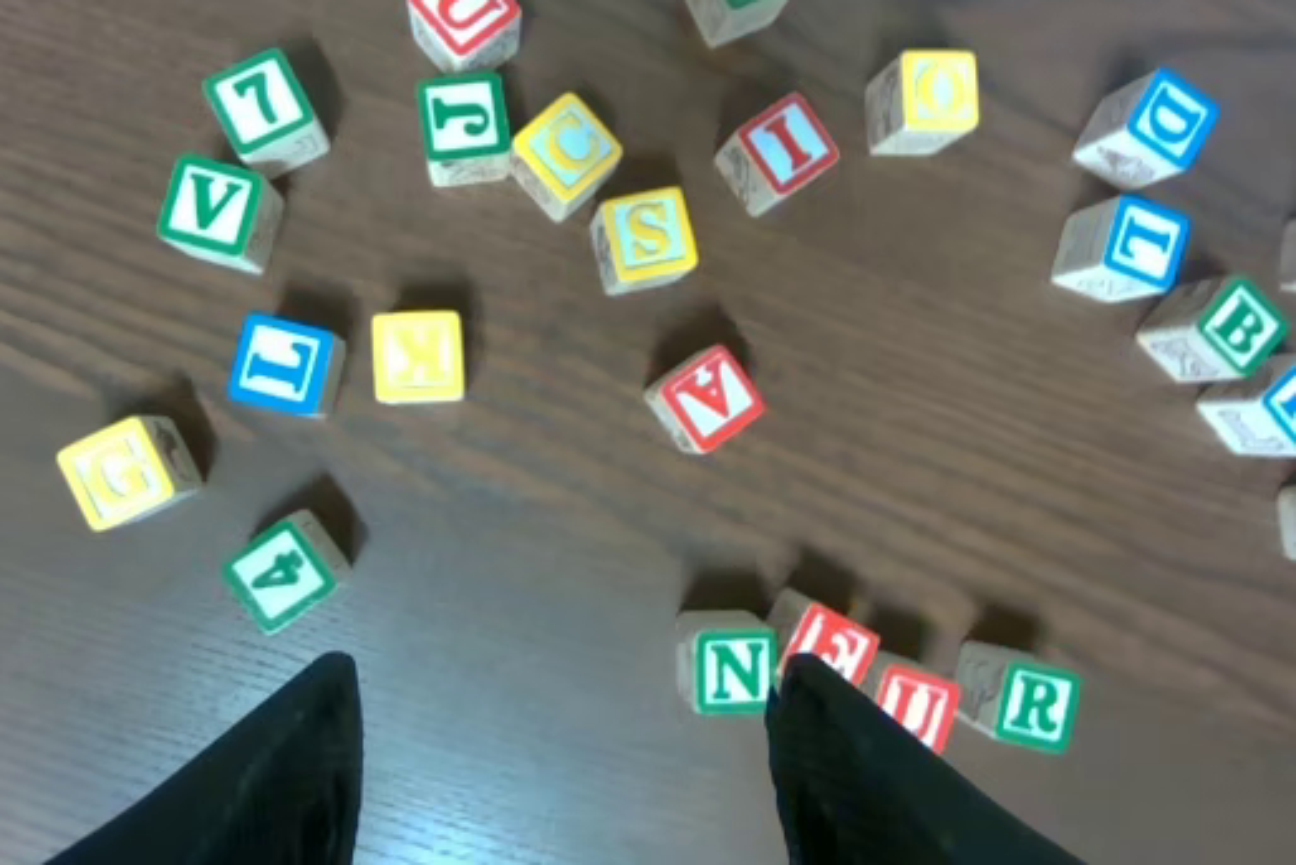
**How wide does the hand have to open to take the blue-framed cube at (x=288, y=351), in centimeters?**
3.4 cm

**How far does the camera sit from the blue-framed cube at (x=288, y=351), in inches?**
11.0 in

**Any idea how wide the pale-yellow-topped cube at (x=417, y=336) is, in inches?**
1.2 in

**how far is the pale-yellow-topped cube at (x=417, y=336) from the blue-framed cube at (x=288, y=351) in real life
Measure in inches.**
1.7 in

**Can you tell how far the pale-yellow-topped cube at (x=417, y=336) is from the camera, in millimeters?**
283 mm

